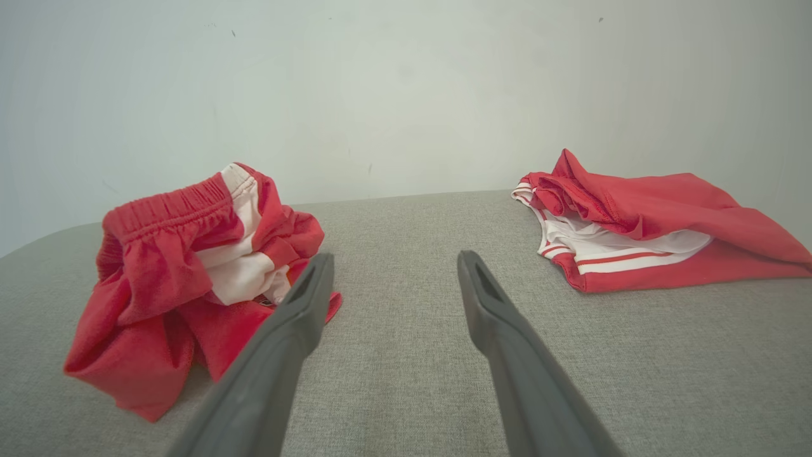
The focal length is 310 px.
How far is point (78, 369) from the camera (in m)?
0.149
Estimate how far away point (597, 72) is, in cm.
50.4
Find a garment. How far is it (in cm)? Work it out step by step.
Position in the image: (207, 249)
Endpoints: (96, 387), (257, 172)
Span in pixels = sqrt((257 - 96)^2 + (387 - 172)^2) = 269 px
Actual span ≈ 15.1 cm
Distance = focal length * actual span / span in pixels = 310 * 15.1 / 269 = 17.4 cm
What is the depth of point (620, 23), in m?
0.466
